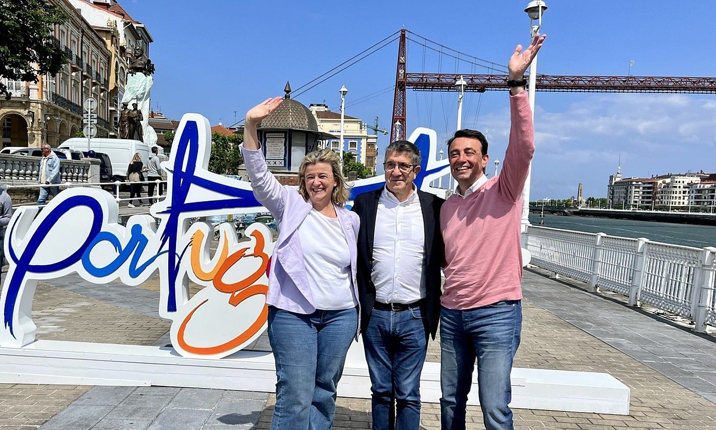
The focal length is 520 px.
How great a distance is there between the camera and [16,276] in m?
4.18

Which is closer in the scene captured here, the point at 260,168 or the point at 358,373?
the point at 260,168

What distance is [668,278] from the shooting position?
24.6ft

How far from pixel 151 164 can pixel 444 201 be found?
14880 mm

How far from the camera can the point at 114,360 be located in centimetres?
402

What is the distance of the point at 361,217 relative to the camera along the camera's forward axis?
2635 millimetres

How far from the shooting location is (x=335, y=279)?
2490 mm

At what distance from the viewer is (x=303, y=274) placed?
2.47m

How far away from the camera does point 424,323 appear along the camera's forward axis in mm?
2570

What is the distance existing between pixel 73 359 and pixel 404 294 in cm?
296

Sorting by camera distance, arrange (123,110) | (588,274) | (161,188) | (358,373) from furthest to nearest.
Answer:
1. (123,110)
2. (161,188)
3. (588,274)
4. (358,373)

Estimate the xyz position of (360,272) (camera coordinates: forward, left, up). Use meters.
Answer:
(2.59, -0.01, -0.29)

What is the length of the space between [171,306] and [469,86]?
73.4 m

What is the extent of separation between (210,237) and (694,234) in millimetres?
82857

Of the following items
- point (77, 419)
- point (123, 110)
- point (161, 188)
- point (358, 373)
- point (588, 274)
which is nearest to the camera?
point (77, 419)

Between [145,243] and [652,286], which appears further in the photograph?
[652,286]

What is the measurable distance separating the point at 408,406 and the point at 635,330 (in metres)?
5.28

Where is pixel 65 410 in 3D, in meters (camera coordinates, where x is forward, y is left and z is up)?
(3.50, 1.97, -1.32)

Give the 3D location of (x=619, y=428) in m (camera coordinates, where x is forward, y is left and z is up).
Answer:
(3.57, -1.80, -1.47)

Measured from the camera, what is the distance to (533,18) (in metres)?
10.5

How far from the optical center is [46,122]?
3572 cm

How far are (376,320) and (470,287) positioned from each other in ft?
1.60

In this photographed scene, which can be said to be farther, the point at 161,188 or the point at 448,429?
the point at 161,188
